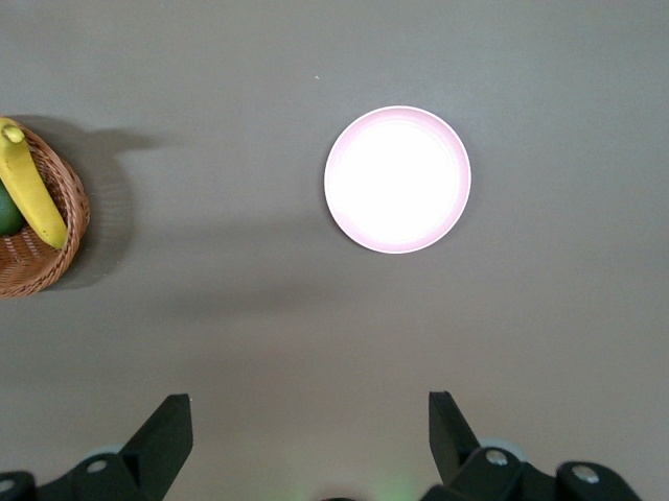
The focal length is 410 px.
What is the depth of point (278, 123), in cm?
55.3
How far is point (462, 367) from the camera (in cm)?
62.6
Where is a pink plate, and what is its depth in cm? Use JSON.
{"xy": [397, 180], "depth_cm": 55.9}
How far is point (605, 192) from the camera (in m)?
0.56
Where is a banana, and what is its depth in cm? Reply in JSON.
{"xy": [31, 193], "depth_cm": 51.3}
